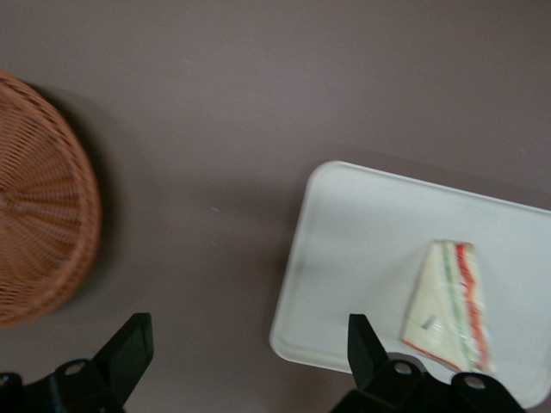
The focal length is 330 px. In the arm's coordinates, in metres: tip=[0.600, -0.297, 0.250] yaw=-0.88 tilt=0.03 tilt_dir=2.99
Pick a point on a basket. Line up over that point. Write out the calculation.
Basket: at (50, 219)
Spot straight below the gripper: (270, 217)
Offset right in the picture ≈ -0.262 m
Offset up in the picture ≈ 0.001 m
Picture right, in the arm's axes = (cos(yaw), sin(yaw)) = (cos(-0.88), sin(-0.88)) = (0.637, -0.771)
Picture up, in the arm's axes = (-sin(yaw), cos(yaw)) = (0.771, 0.637)
Move = offset right · picture right + offset up · picture up = -0.262 · (0.637, -0.771) + 0.001 · (0.771, 0.637) = (-0.166, 0.203) m
Goal = tip + move = (0.600, -0.297) + (-0.166, 0.203) = (0.434, -0.094) m
Distance to move = √((-0.166)² + 0.203²) = 0.262 m
Lined up before moving (within 0.02 m)? 0.262 ≥ 0.02, so no
